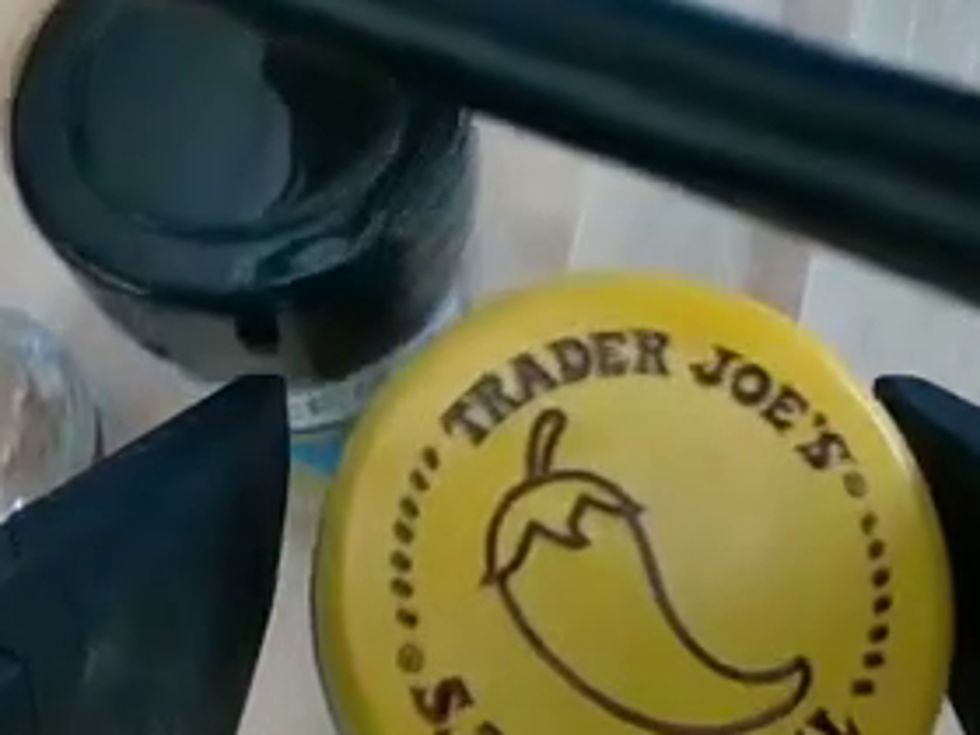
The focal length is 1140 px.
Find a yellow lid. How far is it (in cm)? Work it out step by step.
Pixel: (635, 568)
Edge pixels: (320, 563), (943, 563)
Size in pixels = 943 - 320 = 623 px
Actual size ≈ 4.6 cm
Distance = focal length · actual size / size in pixels = 1140 · 4.6 / 623 = 8.4 cm
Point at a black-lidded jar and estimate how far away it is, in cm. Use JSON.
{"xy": [243, 183], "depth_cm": 10.0}
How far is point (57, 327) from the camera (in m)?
0.206
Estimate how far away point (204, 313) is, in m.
0.099
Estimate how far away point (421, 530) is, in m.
0.085
